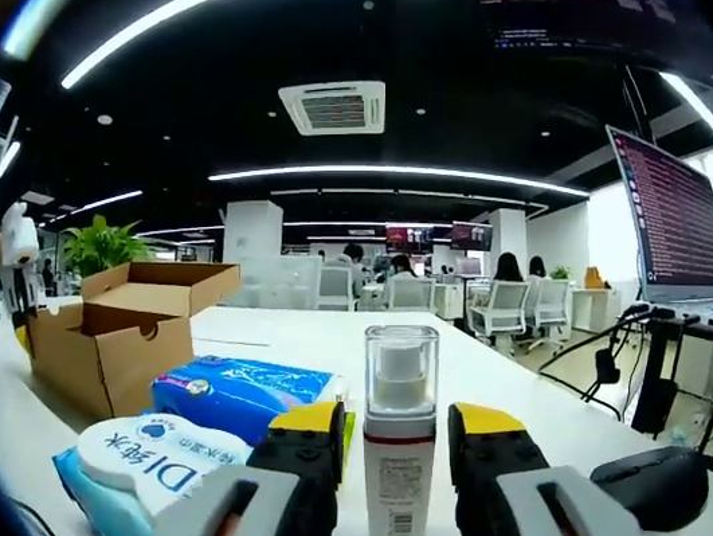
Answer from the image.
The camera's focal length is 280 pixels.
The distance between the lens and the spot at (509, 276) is 2.4m.
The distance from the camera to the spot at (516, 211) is 4.7m.
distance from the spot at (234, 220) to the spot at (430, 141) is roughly 3.8m
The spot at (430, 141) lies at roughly 3.2m from the camera.
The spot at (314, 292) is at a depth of 1.2m.
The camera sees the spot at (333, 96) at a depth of 2.2m.
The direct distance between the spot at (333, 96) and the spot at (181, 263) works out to 2.3m.
